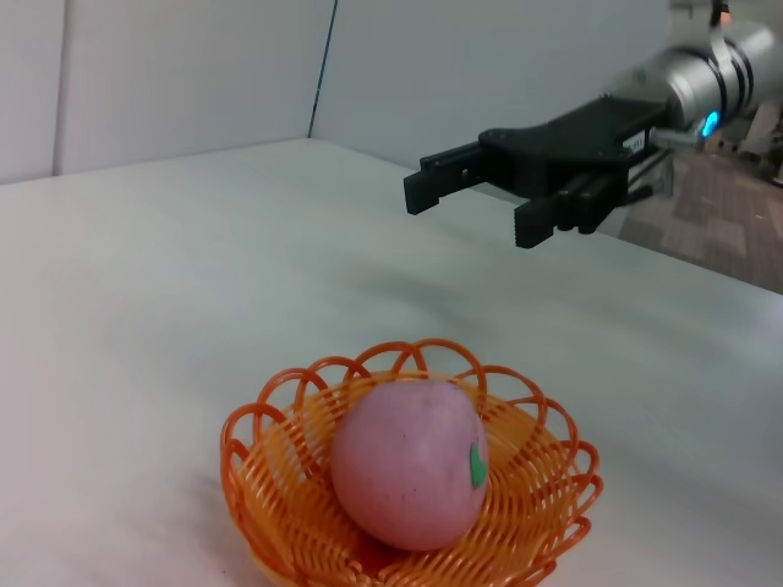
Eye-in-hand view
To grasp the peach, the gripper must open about 2 inches.
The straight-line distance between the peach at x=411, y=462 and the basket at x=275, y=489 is 2 inches.
